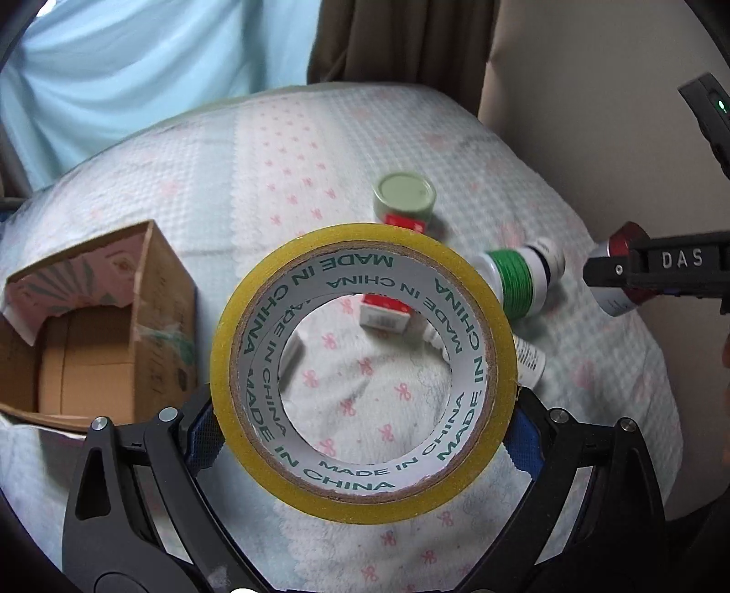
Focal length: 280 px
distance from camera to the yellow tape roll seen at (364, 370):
0.212 meters
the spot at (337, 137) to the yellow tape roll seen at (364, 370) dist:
0.334 meters
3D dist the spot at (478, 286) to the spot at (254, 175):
0.331 meters
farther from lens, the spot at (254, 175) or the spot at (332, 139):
the spot at (332, 139)
